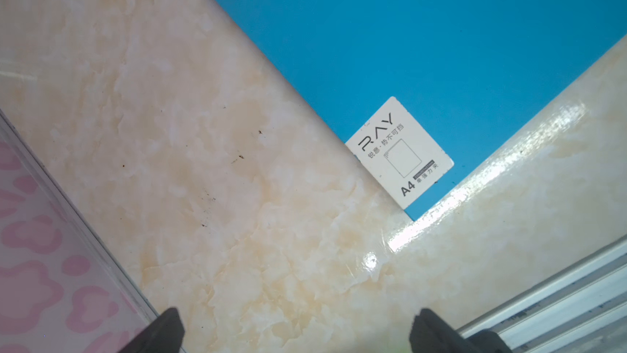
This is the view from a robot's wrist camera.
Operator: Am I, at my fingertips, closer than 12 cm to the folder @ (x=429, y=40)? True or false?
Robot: False
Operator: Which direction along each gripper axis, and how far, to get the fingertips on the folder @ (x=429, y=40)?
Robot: 11.9 cm to the right, 9.6 cm up, 18.1 cm forward
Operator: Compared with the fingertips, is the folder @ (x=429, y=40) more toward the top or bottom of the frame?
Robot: Top
